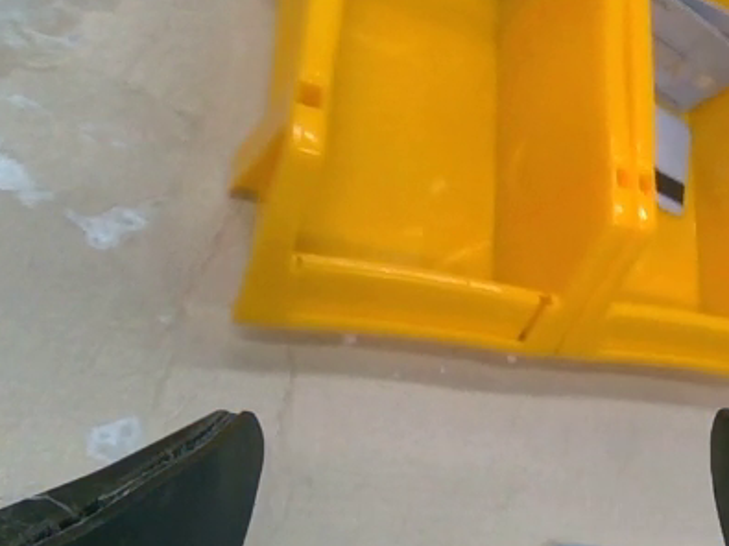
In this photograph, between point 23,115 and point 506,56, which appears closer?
point 23,115

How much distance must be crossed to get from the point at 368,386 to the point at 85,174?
0.12 metres

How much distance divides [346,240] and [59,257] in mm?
94

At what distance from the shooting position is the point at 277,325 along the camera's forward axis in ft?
0.86

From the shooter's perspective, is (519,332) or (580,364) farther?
(580,364)

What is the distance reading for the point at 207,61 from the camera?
0.30m

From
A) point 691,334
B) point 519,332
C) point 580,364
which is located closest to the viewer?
point 519,332

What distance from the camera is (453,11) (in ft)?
1.14

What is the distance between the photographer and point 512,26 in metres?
0.34

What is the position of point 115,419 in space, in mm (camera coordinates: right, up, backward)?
(-75, -46, -264)

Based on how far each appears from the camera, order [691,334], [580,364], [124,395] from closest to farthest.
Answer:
[124,395], [691,334], [580,364]

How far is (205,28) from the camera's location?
0.30 meters

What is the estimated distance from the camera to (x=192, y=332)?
279 mm

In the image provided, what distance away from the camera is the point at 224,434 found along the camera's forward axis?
0.13 metres

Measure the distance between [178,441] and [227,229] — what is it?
0.17 meters

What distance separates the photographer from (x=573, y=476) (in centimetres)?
32.3

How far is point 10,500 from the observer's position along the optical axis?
0.814 ft

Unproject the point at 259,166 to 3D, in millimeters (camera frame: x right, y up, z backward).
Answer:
(-31, 33, -262)

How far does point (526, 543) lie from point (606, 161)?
154mm

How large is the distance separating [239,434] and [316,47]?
12.8 cm

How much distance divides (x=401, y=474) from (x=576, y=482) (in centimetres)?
8.1

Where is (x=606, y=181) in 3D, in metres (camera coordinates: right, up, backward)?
(0.085, 0.032, -0.269)

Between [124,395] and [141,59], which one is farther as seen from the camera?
[141,59]
